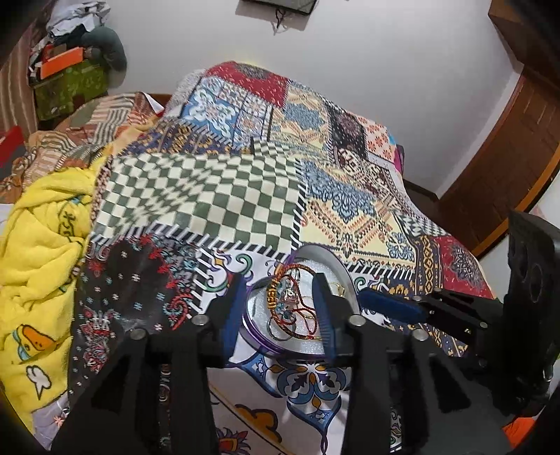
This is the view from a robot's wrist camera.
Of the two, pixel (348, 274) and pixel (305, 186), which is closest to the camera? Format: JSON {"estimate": "pixel (348, 274)"}
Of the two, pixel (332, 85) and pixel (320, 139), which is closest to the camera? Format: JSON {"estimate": "pixel (320, 139)"}
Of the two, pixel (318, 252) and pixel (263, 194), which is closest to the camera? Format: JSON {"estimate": "pixel (318, 252)"}
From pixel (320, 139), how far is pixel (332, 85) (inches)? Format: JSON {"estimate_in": 37.2}
